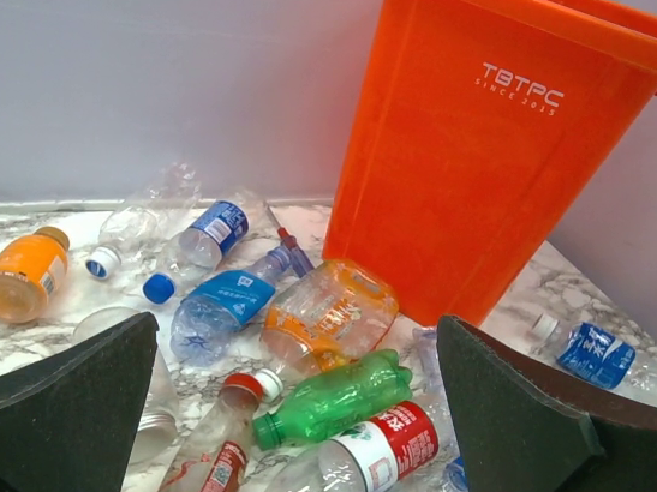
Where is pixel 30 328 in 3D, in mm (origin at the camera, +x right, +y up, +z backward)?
(-302, -83, -464)

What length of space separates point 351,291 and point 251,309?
120 millimetres

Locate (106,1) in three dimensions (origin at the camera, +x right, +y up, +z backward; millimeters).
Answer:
(-244, 268, -518)

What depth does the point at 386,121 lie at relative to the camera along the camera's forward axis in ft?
1.688

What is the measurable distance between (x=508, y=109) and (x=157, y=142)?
1.458ft

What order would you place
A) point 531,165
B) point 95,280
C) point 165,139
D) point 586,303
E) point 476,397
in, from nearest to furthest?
point 476,397 → point 531,165 → point 95,280 → point 165,139 → point 586,303

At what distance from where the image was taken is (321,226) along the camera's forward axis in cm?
73.3

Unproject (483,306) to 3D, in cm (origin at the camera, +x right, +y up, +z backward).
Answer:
(18.5, -7.3, -56.4)

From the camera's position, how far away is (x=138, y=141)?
627 millimetres

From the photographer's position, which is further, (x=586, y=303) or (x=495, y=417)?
(x=586, y=303)

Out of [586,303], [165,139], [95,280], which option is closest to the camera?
[95,280]

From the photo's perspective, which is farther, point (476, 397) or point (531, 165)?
point (531, 165)

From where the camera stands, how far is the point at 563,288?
2.511 feet

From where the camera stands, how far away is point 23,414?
7.9cm

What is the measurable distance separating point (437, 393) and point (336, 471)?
0.192 meters

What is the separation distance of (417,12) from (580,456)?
1.491 feet

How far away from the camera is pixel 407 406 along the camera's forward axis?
1.420ft

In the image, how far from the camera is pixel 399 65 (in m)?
0.480

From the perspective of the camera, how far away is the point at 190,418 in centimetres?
43.4

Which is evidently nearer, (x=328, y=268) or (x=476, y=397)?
(x=476, y=397)

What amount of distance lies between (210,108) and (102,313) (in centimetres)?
33.3

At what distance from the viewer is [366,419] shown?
0.426 meters

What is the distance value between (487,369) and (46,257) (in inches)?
19.34
